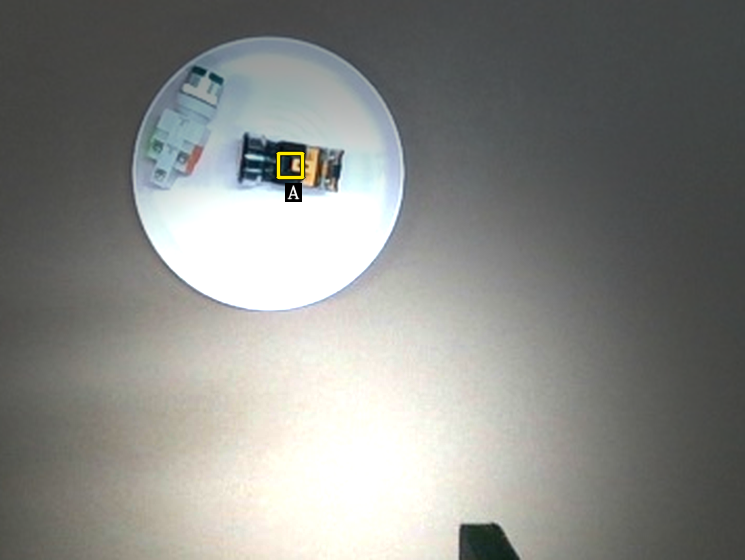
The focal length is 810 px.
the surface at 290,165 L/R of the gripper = right
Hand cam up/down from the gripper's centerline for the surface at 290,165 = up
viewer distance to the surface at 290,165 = 528 millimeters
